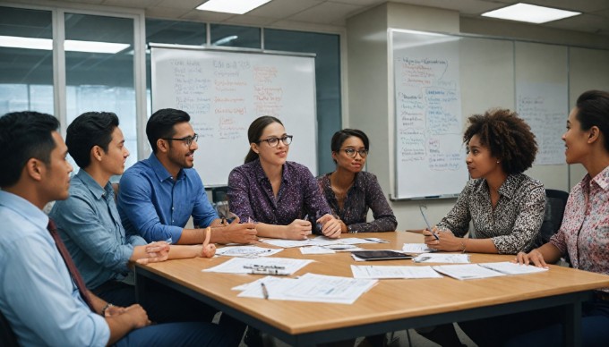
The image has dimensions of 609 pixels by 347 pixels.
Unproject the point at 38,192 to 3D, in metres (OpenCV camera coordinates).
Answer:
(-0.70, 0.05, 1.54)

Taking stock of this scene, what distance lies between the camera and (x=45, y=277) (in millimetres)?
1396

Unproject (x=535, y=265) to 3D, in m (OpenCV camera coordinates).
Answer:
(0.83, 0.33, 2.10)

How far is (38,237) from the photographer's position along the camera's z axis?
1424 millimetres

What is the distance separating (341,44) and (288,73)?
744 mm

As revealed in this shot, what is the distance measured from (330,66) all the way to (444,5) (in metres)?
1.31

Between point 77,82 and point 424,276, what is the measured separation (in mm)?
4157

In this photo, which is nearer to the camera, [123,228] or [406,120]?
[123,228]

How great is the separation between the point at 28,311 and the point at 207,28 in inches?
180

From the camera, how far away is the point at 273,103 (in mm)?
5727

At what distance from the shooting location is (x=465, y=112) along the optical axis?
6008mm

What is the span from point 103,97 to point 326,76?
7.50 ft

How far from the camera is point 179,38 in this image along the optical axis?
5504 mm

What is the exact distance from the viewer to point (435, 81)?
19.0ft

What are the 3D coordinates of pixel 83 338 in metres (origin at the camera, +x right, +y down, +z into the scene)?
(-0.56, 0.42, 1.47)

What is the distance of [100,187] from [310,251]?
34.9 inches

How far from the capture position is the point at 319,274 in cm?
195

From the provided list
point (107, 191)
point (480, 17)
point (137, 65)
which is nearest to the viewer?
point (107, 191)

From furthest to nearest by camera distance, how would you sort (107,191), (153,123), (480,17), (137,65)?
1. (480,17)
2. (137,65)
3. (153,123)
4. (107,191)

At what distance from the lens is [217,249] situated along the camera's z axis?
2527 millimetres

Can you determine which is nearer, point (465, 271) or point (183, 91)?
point (465, 271)

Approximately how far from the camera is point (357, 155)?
3.40m

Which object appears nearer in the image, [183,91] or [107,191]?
[107,191]
